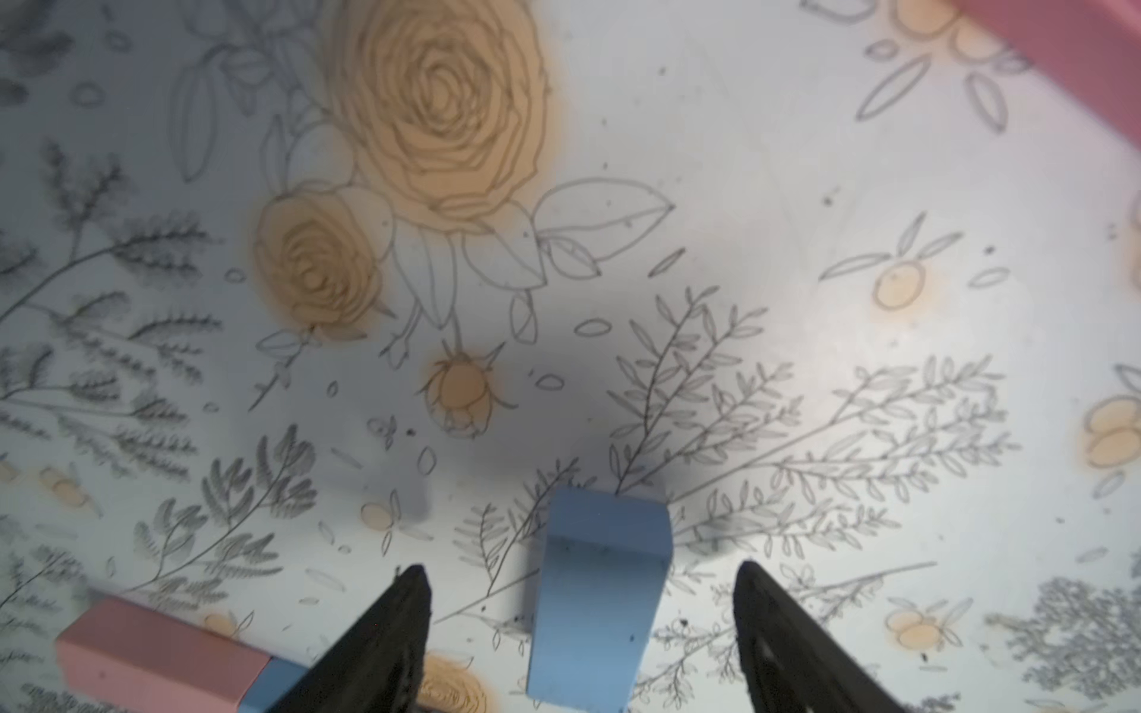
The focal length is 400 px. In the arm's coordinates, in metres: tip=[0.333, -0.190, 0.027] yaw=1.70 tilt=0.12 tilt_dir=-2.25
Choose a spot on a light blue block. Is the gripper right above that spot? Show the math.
Light blue block: pixel (608, 553)
Going straight down, the gripper lands at: (576, 580)
Gap right in the image: about 0.007 m
Gap up in the image: about 0.011 m
Image right, in the arm's axes = (cos(yaw), sin(yaw)) = (cos(1.70), sin(1.70)) = (-0.129, 0.992)
Image up, in the arm's axes = (-sin(yaw), cos(yaw)) = (-0.992, -0.129)
Move = gap right * image right + gap up * image up = 0.007 * (-0.129, 0.992) + 0.011 * (-0.992, -0.129) = (-0.012, 0.006) m
Goal = tip + move = (0.333, -0.190) + (-0.012, 0.006) = (0.321, -0.184) m
Length of the move = sqrt((-0.012)^2 + 0.006^2) = 0.013 m
Lined up (within 0.02 m)? 0.013 < 0.02, so yes
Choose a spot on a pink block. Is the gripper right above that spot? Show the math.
Pink block: pixel (136, 659)
Going straight down, the gripper lands at: (576, 580)
Gap right in the image: about -0.145 m
Gap up in the image: about -0.052 m
Image right, in the arm's axes = (cos(yaw), sin(yaw)) = (cos(1.70), sin(1.70)) = (-0.129, 0.992)
Image up, in the arm's axes = (-sin(yaw), cos(yaw)) = (-0.992, -0.129)
Move = gap right * image right + gap up * image up = -0.145 * (-0.129, 0.992) + (-0.052) * (-0.992, -0.129) = (0.070, -0.137) m
Goal = tip + move = (0.333, -0.190) + (0.070, -0.137) = (0.403, -0.327) m
Length of the move = sqrt(0.070^2 + (-0.137)^2) = 0.154 m
Lined up (within 0.02 m)? 0.154 >= 0.02, so no
